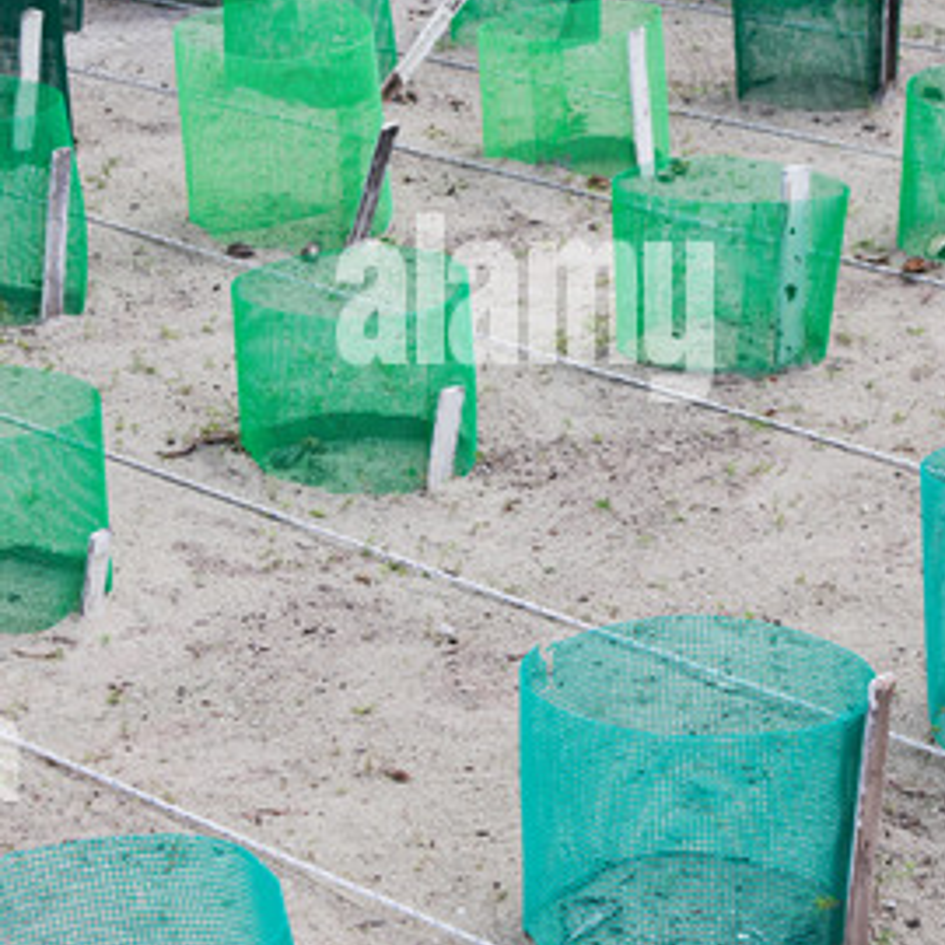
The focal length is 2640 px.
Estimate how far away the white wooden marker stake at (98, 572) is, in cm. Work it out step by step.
Endpoints: (103, 528), (93, 613)
Physical span ~ 31.3 cm
Span in the image = sqrt((103 - 93)**2 + (613 - 528)**2) = 86 px
Distance from the camera = focal length * physical span / span in the image = 2640 * 31.3 / 86 = 960.8 cm
